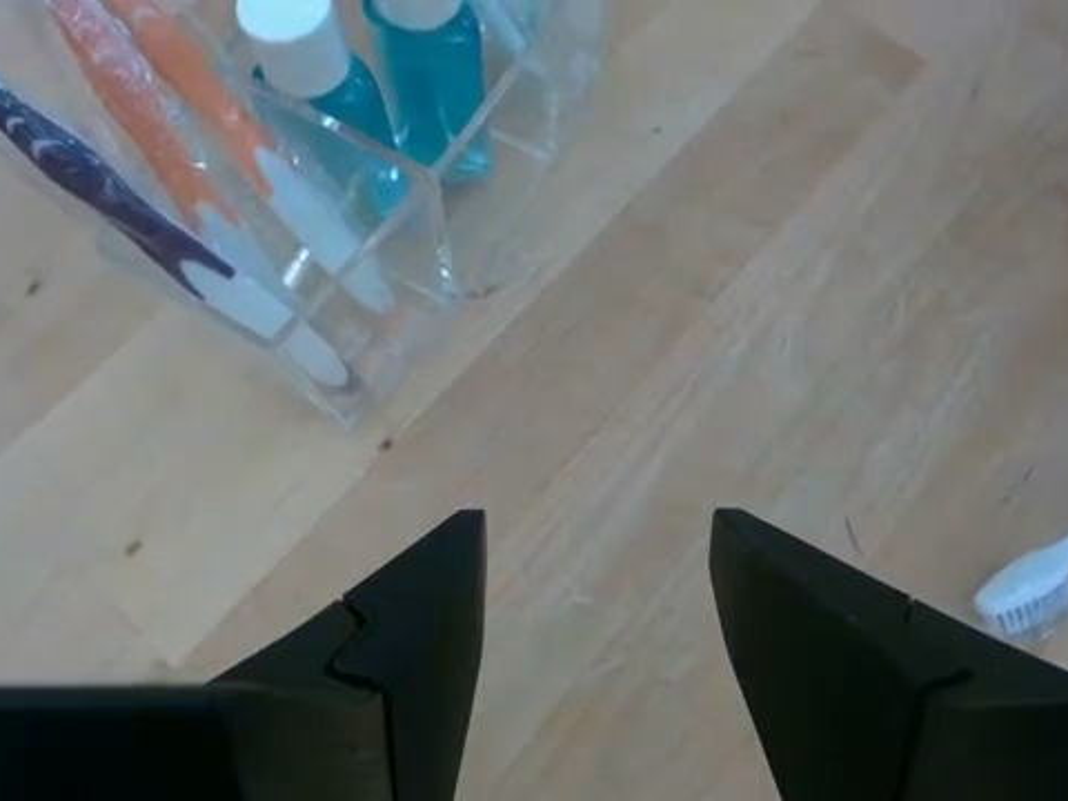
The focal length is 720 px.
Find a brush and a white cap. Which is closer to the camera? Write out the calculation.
Brush: at (1024, 597), depth ≈ 21.7 cm
White cap: at (288, 47), depth ≈ 16.8 cm
Compare the depths: 16.8 < 21.7
Closer to the camera: white cap
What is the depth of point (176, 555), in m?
0.22
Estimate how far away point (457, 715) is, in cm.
8.6
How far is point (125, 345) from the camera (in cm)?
24.4
